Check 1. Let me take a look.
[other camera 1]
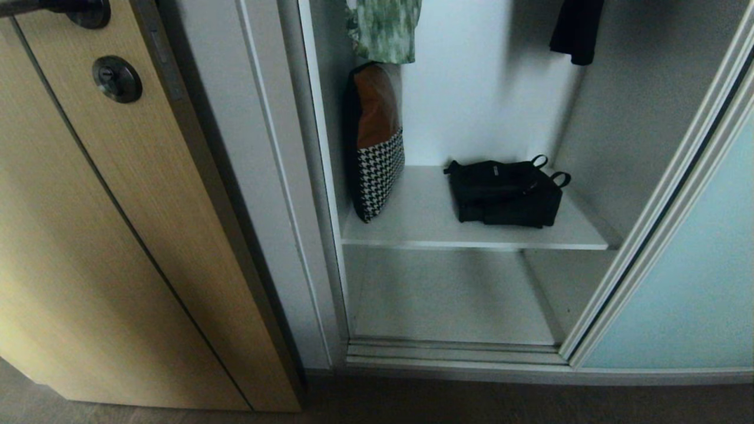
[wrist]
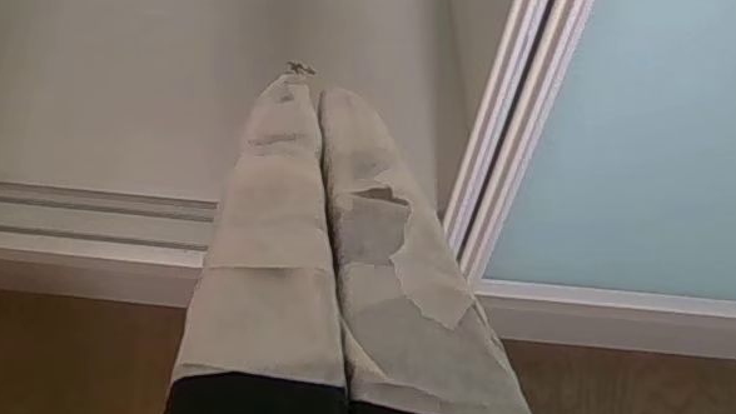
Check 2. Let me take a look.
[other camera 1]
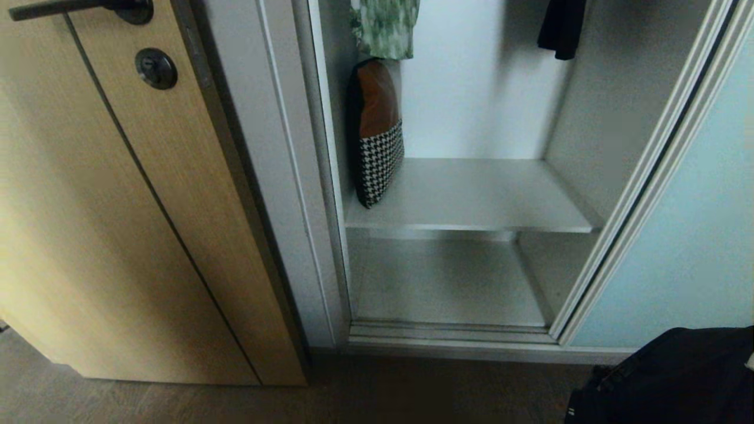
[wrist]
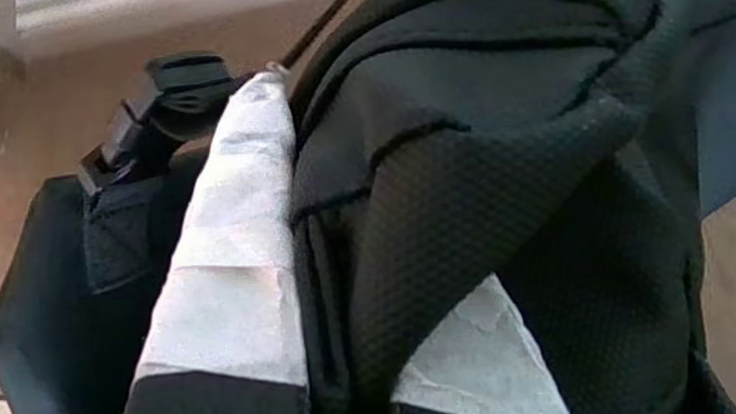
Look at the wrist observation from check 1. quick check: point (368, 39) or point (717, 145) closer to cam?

The nearer one is point (717, 145).

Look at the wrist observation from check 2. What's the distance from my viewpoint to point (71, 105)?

994 millimetres.

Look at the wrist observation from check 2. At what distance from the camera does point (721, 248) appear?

Maybe 880 millimetres.

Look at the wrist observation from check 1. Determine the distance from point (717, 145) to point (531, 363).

Best guess: 315 millimetres.

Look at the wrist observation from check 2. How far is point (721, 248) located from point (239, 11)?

approx 568 millimetres

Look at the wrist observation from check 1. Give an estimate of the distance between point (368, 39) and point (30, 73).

441 millimetres or so.

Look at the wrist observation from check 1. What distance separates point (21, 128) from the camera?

I'd estimate 911 millimetres.

